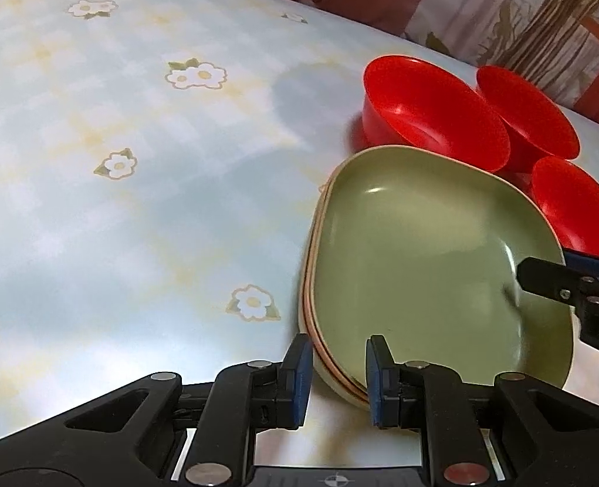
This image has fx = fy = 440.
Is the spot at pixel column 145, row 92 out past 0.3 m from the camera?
no
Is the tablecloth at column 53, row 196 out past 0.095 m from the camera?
yes
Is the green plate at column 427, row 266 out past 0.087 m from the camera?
yes
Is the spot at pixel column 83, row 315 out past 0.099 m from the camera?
yes
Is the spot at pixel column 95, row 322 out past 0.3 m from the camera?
no
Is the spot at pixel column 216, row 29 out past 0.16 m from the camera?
yes
